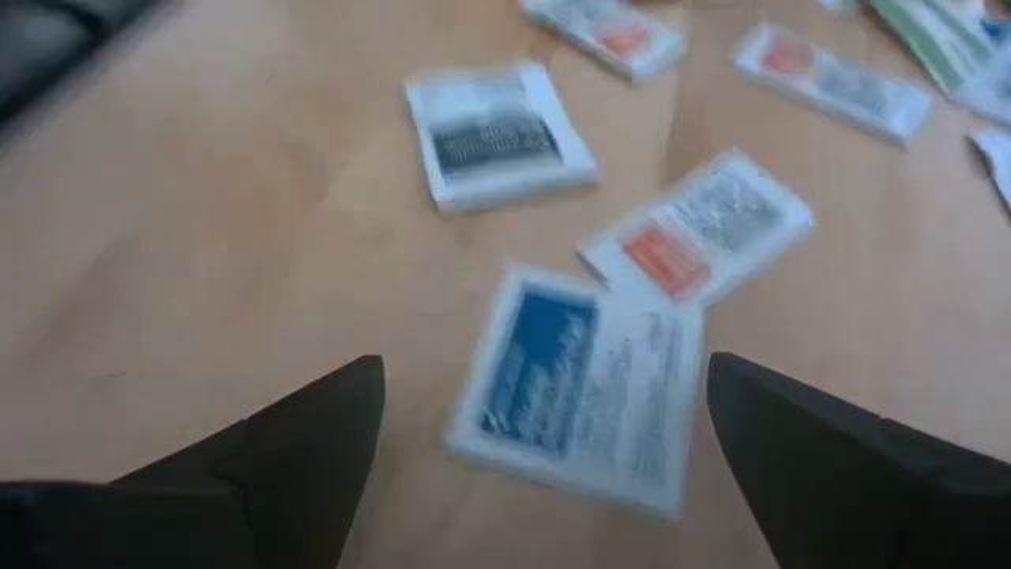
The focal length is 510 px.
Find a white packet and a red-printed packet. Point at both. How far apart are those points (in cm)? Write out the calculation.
White packet: pixel (574, 418), depth ≈ 11.3 cm
Red-printed packet: pixel (700, 239), depth ≈ 14.1 cm
Gap across the image ≈ 5.7 cm
Depth gap = 14.1 - 11.3 = 2.8 cm
Straight-line distance = √(gap across the image² + depth gap²) = √(5.7² + 2.8²) = 6.4 cm
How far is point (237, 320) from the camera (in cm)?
12.4
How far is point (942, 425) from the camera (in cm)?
11.5
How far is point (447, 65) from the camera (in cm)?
17.9
